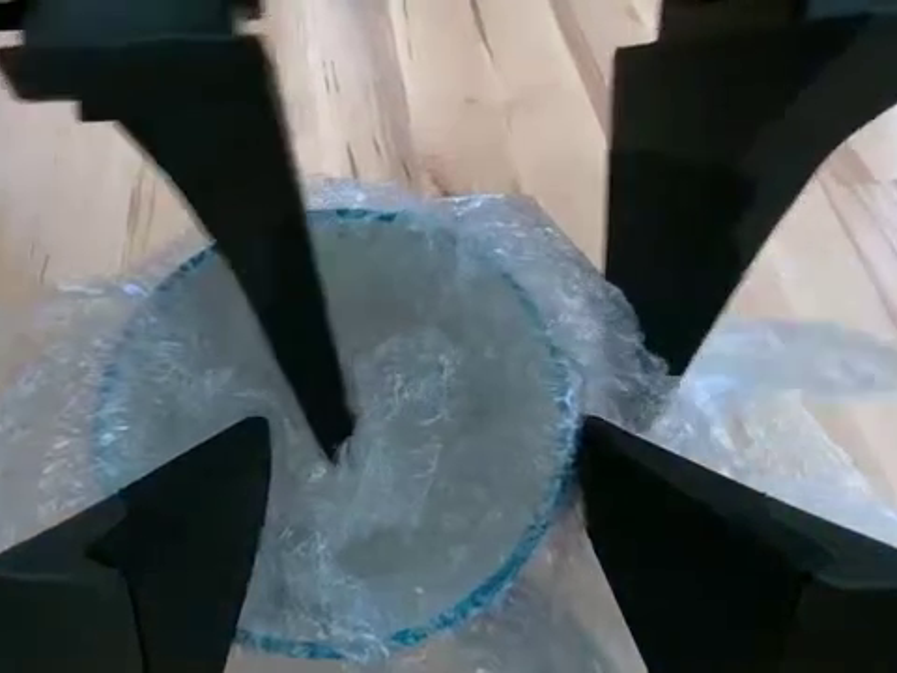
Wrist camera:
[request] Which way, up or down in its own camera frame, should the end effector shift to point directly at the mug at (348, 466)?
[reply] Down.
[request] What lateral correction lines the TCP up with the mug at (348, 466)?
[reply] It comes to 0.015 metres left.
